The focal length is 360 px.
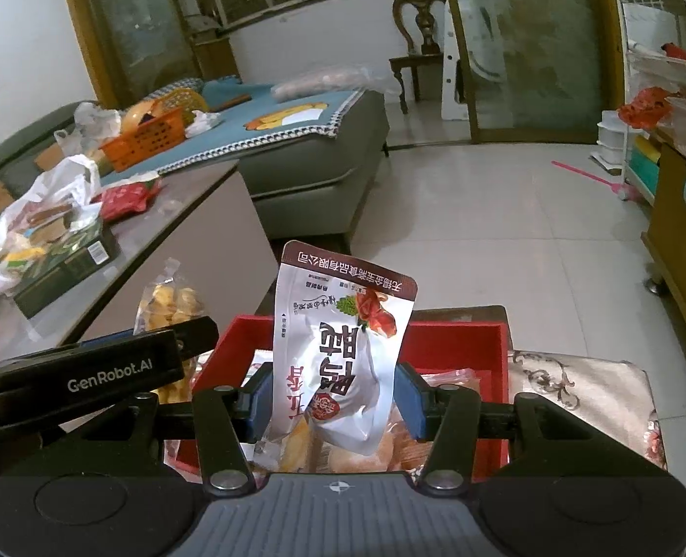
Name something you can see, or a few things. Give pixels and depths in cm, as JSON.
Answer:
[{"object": "silver snack pouch", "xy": [344, 348], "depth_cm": 14.2}, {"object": "patterned cloth", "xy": [584, 387], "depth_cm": 29.1}]

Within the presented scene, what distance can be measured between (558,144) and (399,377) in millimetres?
1737

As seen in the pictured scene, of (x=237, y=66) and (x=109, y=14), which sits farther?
(x=237, y=66)

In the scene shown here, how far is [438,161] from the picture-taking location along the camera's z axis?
1486 millimetres

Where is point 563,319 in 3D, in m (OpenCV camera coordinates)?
(0.476, 0.086, 0.681)

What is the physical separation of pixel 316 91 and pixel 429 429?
1.16 m

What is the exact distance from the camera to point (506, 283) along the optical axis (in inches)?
32.11

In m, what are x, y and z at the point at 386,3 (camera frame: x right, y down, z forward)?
(0.334, -2.104, 2.190)

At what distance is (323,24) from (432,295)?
2.65m

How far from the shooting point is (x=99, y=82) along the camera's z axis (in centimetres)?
171.6

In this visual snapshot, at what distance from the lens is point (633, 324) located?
60.2 cm

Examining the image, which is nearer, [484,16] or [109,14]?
[484,16]

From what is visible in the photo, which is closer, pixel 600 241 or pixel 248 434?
pixel 248 434

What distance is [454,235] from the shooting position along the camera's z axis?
102.0cm

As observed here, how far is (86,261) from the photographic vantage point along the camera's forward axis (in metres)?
0.44

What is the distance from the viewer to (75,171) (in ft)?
2.11

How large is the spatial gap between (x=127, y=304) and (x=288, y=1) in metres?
3.06

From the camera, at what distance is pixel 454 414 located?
80mm
